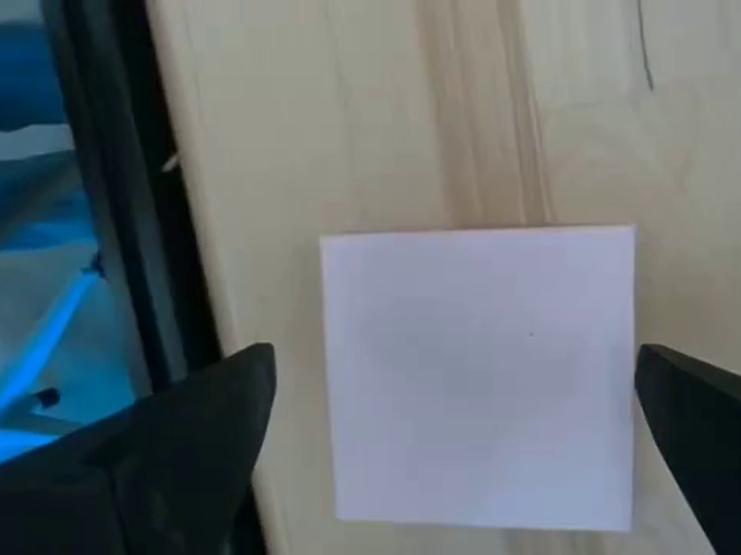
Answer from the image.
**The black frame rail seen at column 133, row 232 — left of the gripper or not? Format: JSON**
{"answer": true}

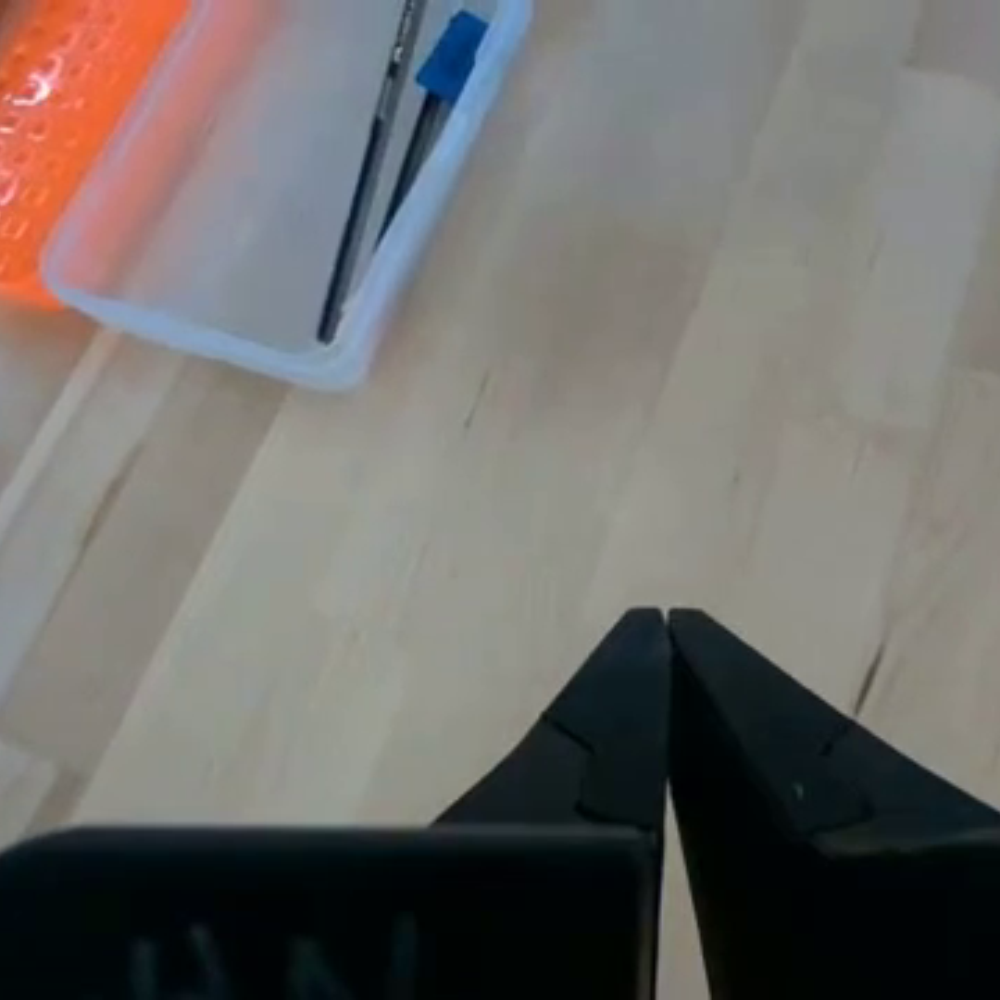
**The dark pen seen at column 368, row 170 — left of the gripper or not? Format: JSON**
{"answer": true}

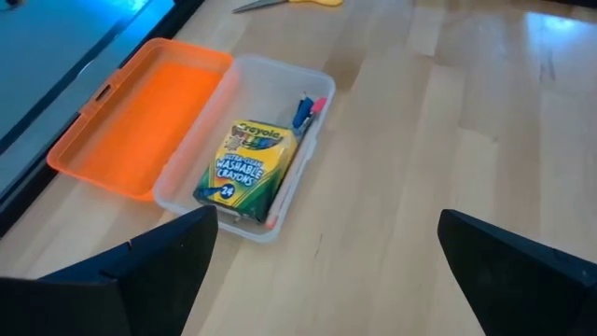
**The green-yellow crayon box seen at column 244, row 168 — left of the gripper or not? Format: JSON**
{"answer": true}

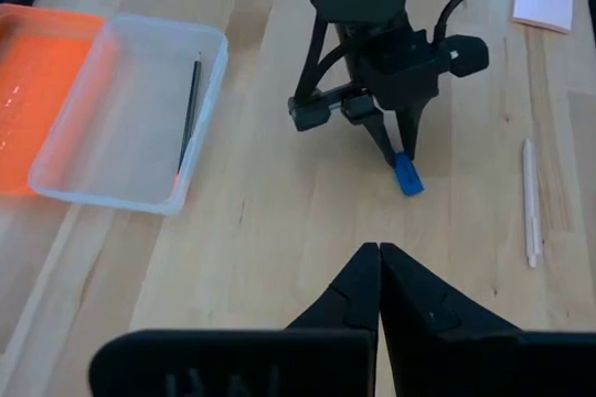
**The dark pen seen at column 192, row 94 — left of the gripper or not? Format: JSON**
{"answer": true}

